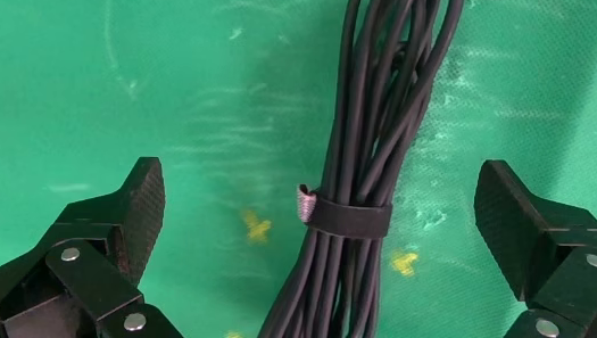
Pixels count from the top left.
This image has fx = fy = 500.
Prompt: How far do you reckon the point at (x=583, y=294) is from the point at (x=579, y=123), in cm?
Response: 11.7 cm.

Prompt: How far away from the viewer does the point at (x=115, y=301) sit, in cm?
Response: 9.2 cm.

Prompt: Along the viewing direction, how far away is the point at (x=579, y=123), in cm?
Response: 19.0 cm.

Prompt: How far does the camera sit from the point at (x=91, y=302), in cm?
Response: 9.2 cm.

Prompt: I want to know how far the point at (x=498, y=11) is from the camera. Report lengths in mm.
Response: 181 mm.

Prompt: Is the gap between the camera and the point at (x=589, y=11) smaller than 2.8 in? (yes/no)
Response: No.

